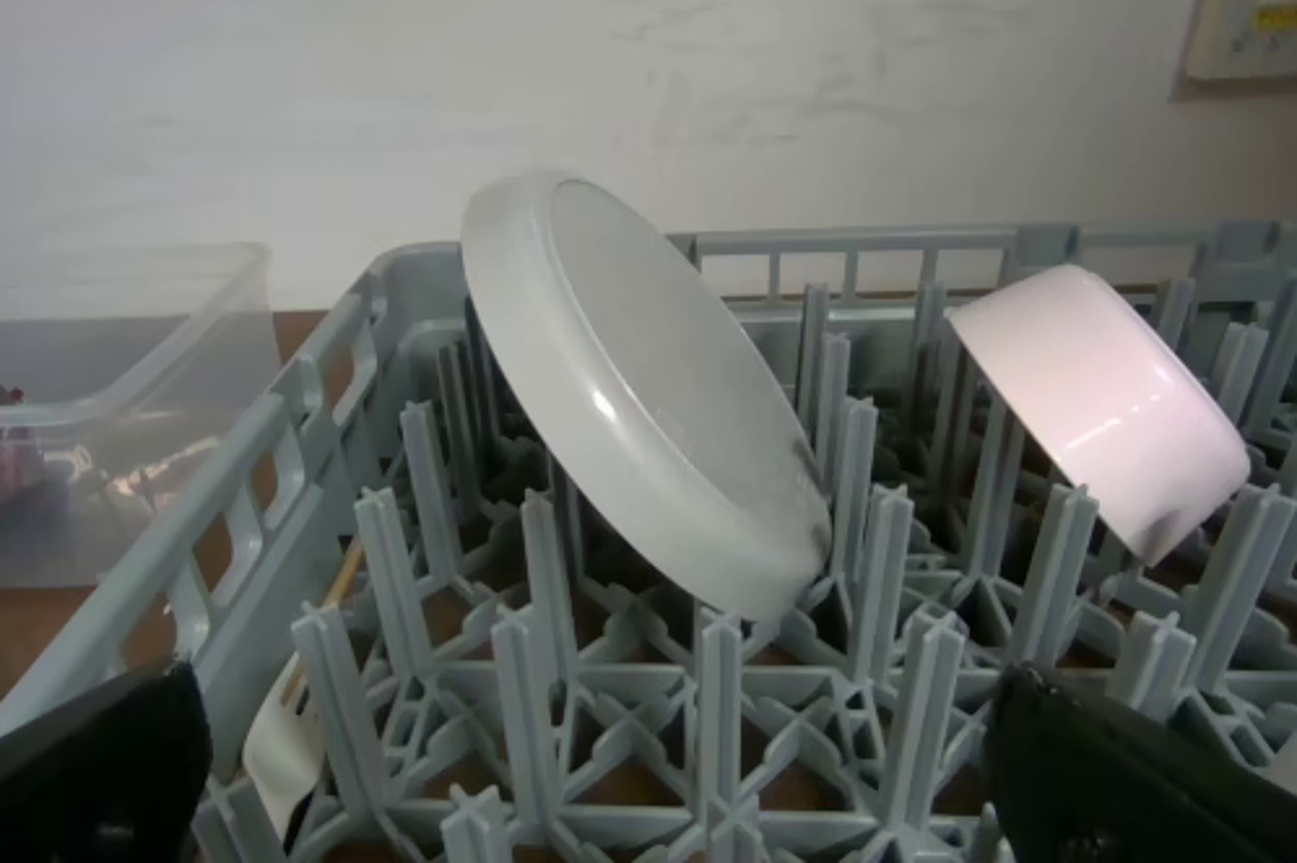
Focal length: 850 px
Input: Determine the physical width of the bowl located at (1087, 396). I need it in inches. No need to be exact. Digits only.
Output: 2
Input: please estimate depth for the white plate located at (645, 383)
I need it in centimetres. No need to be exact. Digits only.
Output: 25
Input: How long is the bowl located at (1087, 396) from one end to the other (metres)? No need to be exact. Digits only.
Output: 0.10
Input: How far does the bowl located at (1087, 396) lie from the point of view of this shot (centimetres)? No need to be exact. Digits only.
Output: 28
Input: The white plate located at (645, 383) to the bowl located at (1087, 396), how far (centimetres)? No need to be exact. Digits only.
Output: 15
